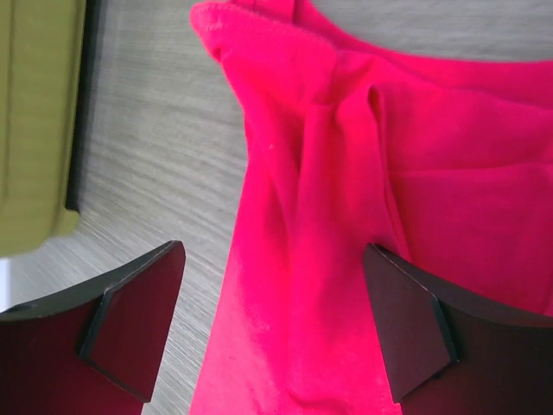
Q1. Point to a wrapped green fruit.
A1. no wrapped green fruit visible

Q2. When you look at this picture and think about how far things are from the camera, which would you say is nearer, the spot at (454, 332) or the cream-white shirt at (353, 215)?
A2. no cream-white shirt in this image

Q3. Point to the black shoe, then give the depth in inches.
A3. black shoe not visible

